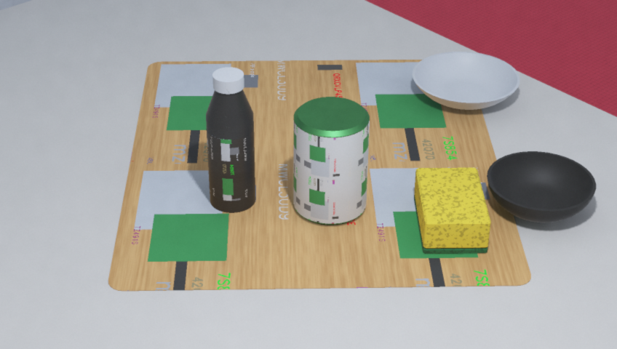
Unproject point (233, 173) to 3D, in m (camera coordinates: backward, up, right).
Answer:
(-1.152, 0.001, -0.074)

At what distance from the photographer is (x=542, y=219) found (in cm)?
113.7

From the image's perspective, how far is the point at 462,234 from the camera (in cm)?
110.9

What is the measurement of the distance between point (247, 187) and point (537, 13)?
2486 mm

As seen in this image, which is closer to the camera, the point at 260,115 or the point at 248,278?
the point at 248,278

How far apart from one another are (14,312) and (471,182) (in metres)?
0.456

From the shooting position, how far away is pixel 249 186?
1170 mm

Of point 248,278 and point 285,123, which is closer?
point 248,278

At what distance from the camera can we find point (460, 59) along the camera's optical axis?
1415 millimetres

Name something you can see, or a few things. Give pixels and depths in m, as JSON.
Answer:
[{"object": "bowl", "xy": [466, 79], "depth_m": 1.406}]

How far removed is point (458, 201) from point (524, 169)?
0.396 ft

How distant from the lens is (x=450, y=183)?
115.6 centimetres

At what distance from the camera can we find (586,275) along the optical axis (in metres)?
1.098

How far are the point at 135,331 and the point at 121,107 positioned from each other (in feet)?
1.309

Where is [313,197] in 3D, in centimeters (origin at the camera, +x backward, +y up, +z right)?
(-114.2, -2.3, 0.5)

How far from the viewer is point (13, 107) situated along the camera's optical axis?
1.355m

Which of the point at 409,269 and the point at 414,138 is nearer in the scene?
the point at 409,269

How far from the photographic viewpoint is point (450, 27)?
3.402 m
